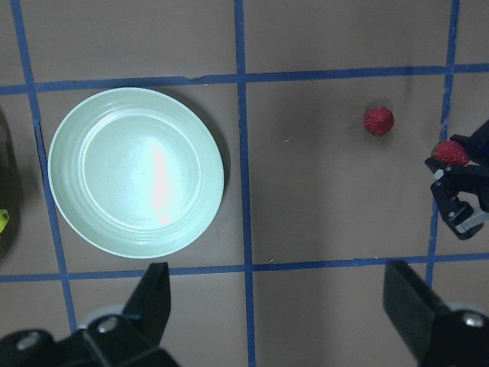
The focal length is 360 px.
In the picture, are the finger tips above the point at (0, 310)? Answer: Yes.
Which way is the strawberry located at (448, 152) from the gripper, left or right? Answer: right
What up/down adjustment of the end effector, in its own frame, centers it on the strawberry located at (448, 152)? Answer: You'd move 3.2cm up.
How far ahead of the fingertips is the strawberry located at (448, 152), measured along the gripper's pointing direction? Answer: Still 17.0cm.
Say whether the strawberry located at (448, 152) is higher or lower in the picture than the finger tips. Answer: The strawberry located at (448, 152) is higher in the picture.
